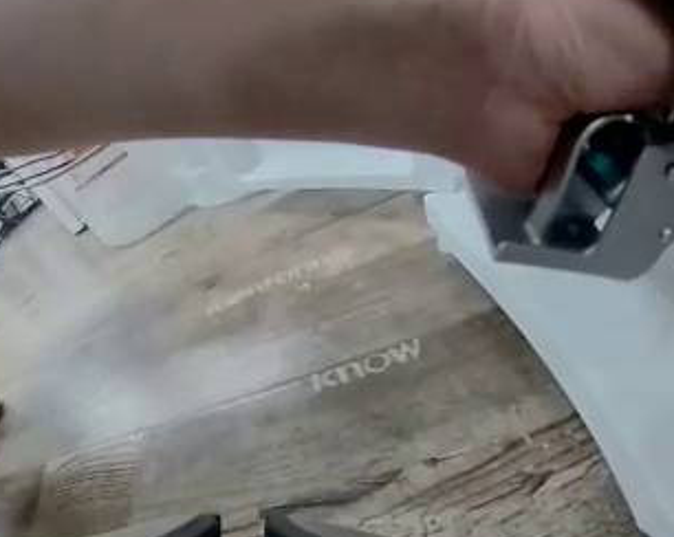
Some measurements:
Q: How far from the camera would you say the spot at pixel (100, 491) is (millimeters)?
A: Relative to the camera, the spot at pixel (100, 491) sits at a depth of 197 mm.
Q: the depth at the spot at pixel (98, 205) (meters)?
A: The estimated depth of the spot at pixel (98, 205) from the camera is 0.546 m.
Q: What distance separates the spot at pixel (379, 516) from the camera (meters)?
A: In this image, the depth of the spot at pixel (379, 516) is roughly 0.158 m.
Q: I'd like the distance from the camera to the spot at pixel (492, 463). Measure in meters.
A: The camera is separated from the spot at pixel (492, 463) by 0.168 m.
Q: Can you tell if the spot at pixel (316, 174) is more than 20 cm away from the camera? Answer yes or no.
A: yes
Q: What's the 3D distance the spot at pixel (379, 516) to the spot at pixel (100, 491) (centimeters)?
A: The actual distance between the spot at pixel (379, 516) and the spot at pixel (100, 491) is close to 24.4 cm.
